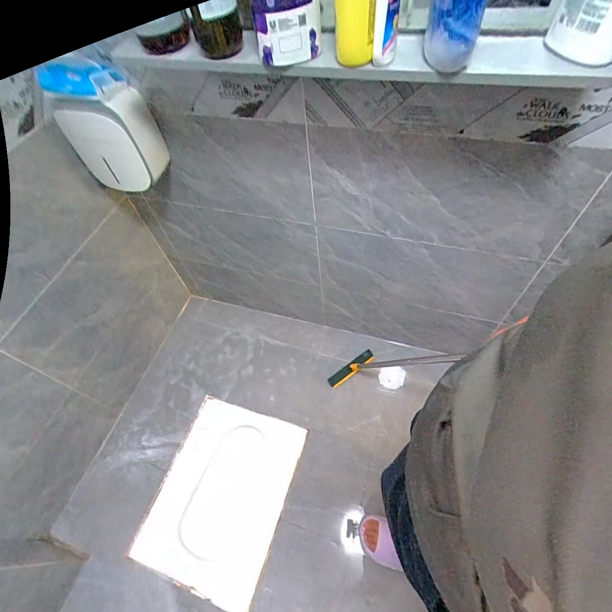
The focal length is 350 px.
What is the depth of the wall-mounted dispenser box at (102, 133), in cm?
88.9
